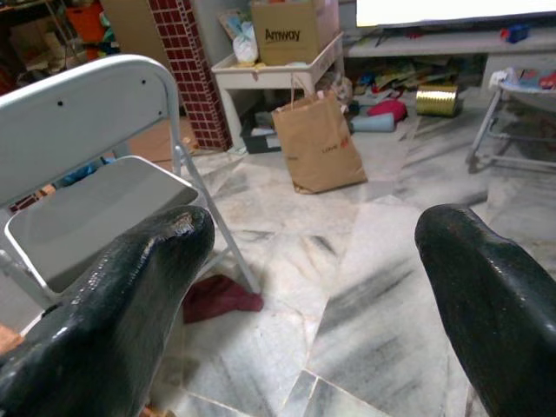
Which sits closer to the camera, point (242, 251) or point (261, 397), in this frame?
A: point (261, 397)
B: point (242, 251)
Answer:
A
What's the length of the vector from point (419, 188) to point (310, 62)?
A: 0.7 m
B: 1.0 m
C: 0.4 m
D: 1.6 m
Answer:
A
Camera distance of point (310, 62)?
A: 1.5 m
B: 2.7 m
Answer:
A
Between point (261, 397) and point (347, 154), how far is it?
A: 1.5 m
B: 0.9 m
C: 2.6 m
Answer:
B
Which is farther from the spot the photo was taken from, point (177, 268) or point (419, 188)?
A: point (177, 268)
B: point (419, 188)
Answer:
B
Is it the case that point (347, 154) is closer to the camera than point (322, 367)?
A: No
B: Yes
Answer:
A
Work out how far point (242, 251) is from point (177, 268).
A: 1.1 m
B: 1.9 m
C: 0.7 m
Answer:
A
